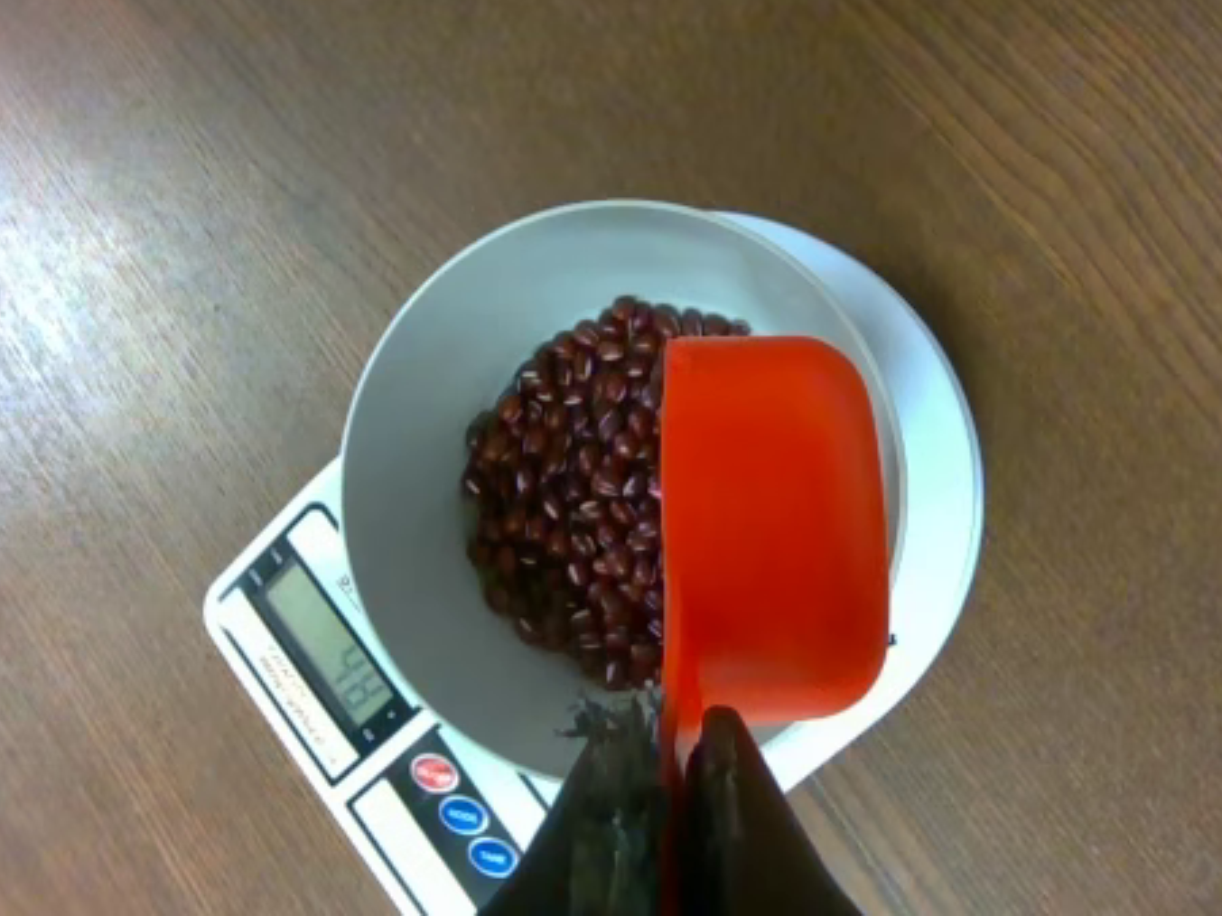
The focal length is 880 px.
In the wrist camera image, does the scale near (315, 651) need to be moved right or left to be at the beans near (564, 483)? Return JSON.

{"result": "right"}

Which way in the image, up or down, should the robot move the scale near (315, 651) to put it at the beans near (564, 483)? Return JSON.

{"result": "up"}

which way does the scale near (315, 651) need to move to get to the orange scoop near (770, 527)? left or right? Return JSON.

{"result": "right"}

Is the orange scoop near (770, 527) wider than 0.066 metres across? Return JSON.

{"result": false}

To reach the bowl near (413, 405), does the orange scoop near (770, 527) need to go left or right, judging by the image? Return JSON.

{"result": "left"}

Relative to where the bowl near (413, 405) is, is the orange scoop near (770, 527) closer to the lens or farther from it? Return JSON.

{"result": "closer"}

Benchmarked against the beans near (564, 483), is the orange scoop near (770, 527) farther or closer from the viewer's standpoint? Return JSON.

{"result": "closer"}

